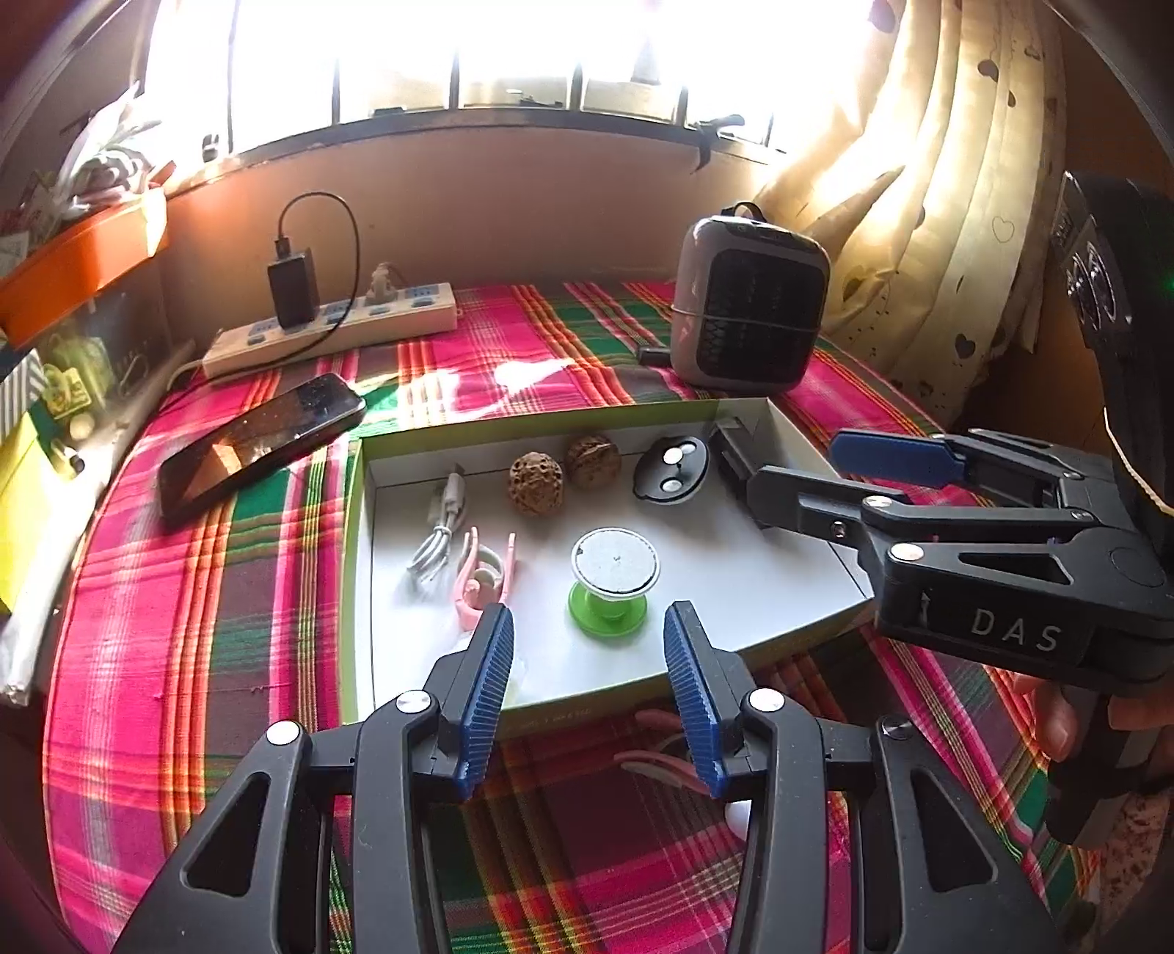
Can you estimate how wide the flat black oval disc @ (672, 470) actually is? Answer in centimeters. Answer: About 3.8 cm
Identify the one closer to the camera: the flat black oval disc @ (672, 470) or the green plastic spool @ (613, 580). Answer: The green plastic spool
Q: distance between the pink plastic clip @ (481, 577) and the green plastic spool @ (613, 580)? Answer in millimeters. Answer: About 56 mm
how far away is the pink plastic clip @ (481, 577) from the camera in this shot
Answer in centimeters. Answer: About 18.0 cm
